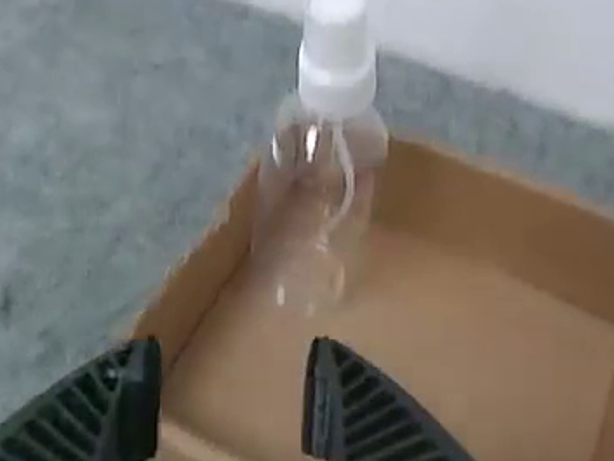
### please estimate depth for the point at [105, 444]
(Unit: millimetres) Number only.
104

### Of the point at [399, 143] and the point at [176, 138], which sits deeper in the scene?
point at [176, 138]

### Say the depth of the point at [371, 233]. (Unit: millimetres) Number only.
353

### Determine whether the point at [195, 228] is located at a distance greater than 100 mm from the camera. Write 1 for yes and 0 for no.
1

